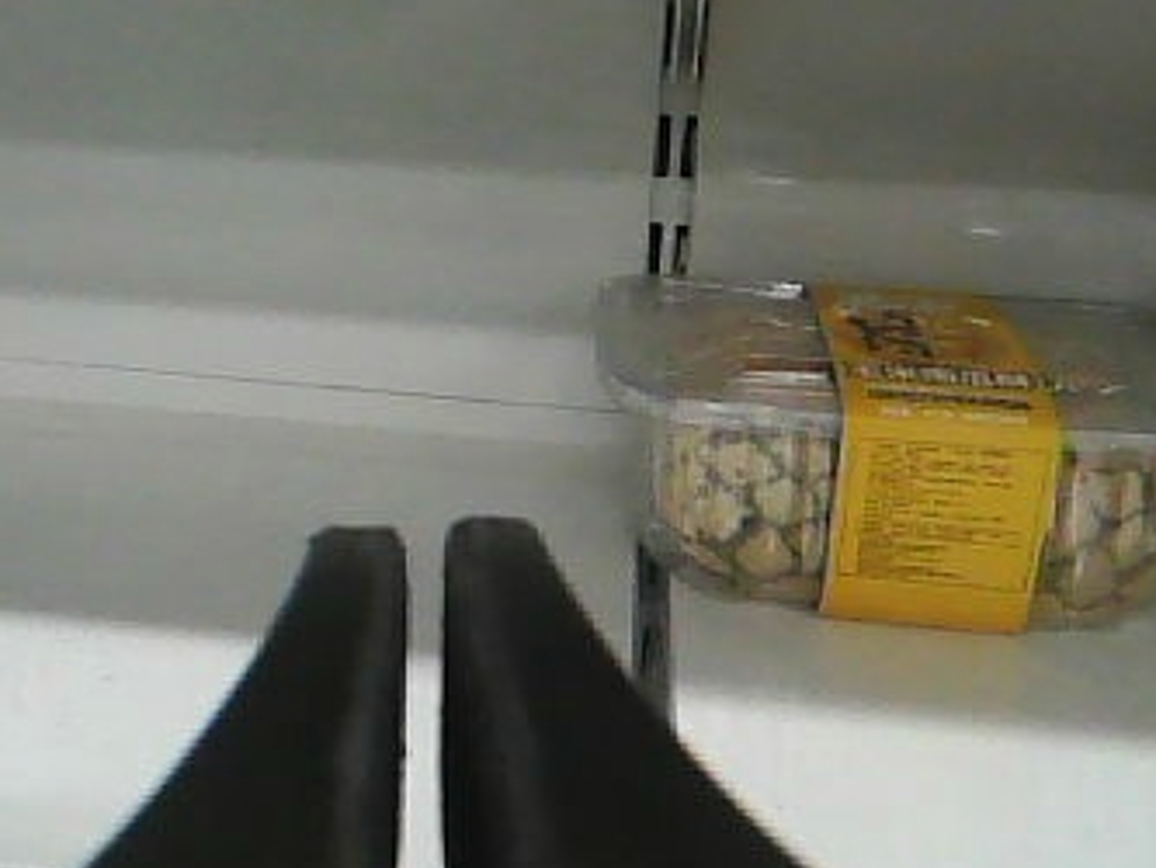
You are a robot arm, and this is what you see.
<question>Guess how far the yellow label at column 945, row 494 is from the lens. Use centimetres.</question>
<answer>60.3cm</answer>
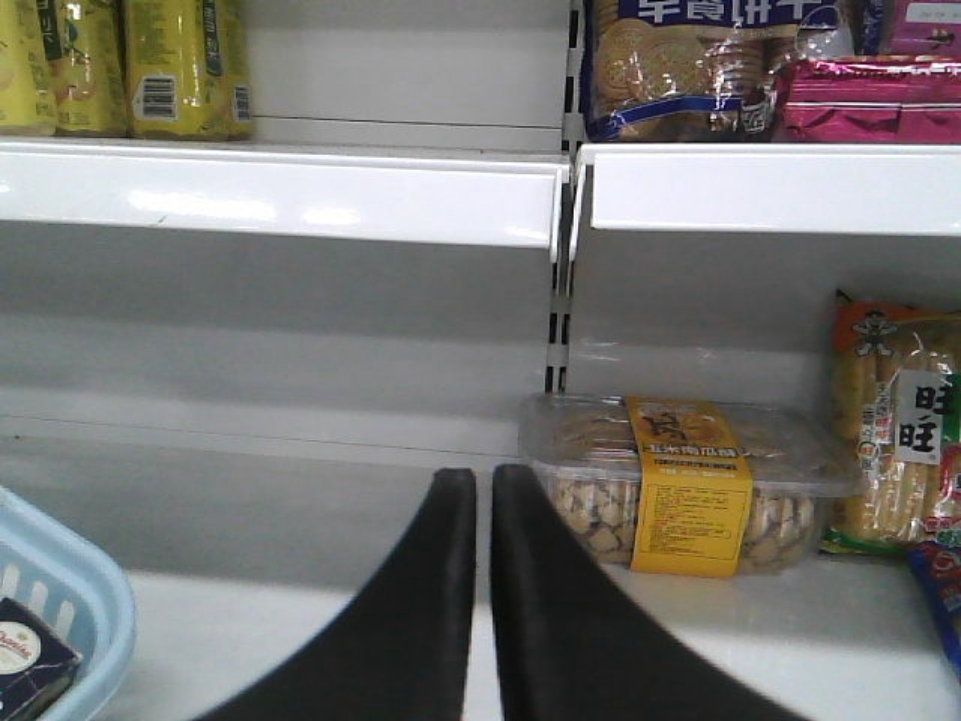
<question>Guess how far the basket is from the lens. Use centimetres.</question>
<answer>34.5cm</answer>
